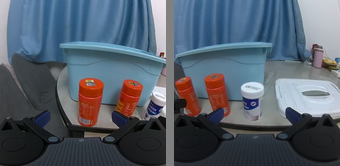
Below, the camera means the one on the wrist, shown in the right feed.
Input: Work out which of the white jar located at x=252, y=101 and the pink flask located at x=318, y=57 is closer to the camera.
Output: The white jar.
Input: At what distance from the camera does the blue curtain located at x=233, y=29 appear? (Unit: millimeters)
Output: Its depth is about 752 millimeters.
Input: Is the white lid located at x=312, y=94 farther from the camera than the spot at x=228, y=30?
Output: no
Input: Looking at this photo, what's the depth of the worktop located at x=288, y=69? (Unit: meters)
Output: The camera is 0.598 meters from the worktop located at x=288, y=69.
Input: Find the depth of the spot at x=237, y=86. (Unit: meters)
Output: Approximately 0.258 meters.
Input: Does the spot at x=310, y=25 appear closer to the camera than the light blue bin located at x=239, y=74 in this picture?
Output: no
